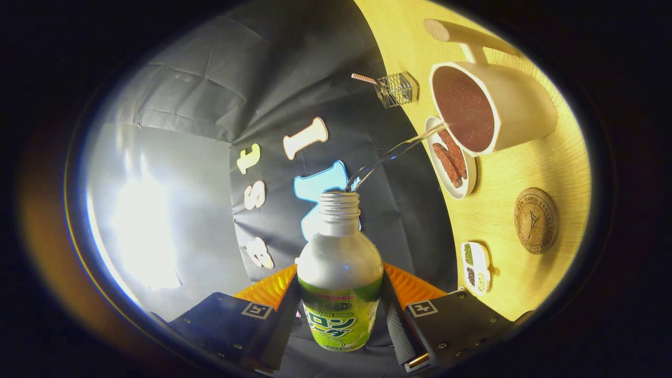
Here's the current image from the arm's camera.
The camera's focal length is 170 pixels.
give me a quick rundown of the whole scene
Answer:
A fisheye wrist view shows a gripper with orange fingers holding a metal bottle with a green label. Liquid is streaming between the bottle's mouth and a white container that's reddish inside. Around them are a light wood surface with dishes and a round cork-colored disc, plus dark sheeting with letter-shaped cutouts.
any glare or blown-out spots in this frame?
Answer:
Yes, a bright blown-out glare on the left.
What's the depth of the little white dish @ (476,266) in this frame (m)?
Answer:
It's roughly 0.256m from the lens.
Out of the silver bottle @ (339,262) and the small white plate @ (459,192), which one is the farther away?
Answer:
The small white plate sits farther back.
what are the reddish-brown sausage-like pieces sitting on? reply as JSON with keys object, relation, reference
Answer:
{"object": "reddish-brown sausage-like pieces", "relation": "on", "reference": "white plate"}
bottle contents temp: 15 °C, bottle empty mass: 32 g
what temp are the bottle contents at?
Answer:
The bottle contents are at 15 °C.
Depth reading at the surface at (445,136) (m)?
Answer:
I'd estimate 0.305m.
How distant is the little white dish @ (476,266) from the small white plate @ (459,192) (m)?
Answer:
About 0.200m apart.
